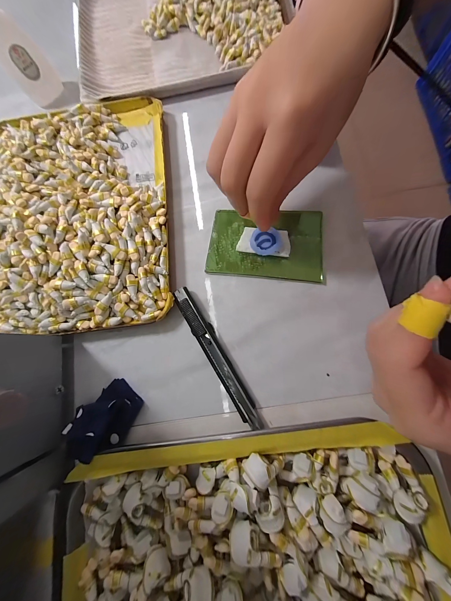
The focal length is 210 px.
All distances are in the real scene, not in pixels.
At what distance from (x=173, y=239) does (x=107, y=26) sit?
0.31 metres

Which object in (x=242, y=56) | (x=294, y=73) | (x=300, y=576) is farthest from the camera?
(x=242, y=56)

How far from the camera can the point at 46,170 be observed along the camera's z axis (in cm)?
20.8

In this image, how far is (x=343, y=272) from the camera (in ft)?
0.62

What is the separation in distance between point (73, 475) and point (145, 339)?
108mm

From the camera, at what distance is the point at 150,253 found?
19.1cm

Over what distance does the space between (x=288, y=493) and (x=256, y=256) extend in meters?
0.18

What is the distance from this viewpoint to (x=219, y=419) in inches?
6.88

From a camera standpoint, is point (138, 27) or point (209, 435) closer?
point (209, 435)

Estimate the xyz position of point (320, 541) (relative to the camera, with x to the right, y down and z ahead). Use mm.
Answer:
(63, 160, 139)

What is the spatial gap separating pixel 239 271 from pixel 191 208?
0.276 ft

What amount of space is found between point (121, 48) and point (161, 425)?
1.389 feet

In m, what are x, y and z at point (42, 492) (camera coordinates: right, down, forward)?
(-0.130, 0.137, 0.150)

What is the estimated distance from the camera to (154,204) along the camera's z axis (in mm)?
200

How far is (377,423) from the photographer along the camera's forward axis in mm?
147

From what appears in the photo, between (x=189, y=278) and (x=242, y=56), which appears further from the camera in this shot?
(x=242, y=56)

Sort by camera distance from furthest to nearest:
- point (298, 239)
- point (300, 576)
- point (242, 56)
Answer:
point (242, 56), point (298, 239), point (300, 576)

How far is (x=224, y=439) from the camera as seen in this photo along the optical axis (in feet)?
0.51

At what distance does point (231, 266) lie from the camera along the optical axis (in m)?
0.20

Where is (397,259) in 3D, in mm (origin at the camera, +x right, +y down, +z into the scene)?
(265, -63, 325)

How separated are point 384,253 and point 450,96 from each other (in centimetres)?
119.0

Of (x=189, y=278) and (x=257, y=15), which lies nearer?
(x=189, y=278)

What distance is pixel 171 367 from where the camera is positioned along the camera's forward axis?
187mm
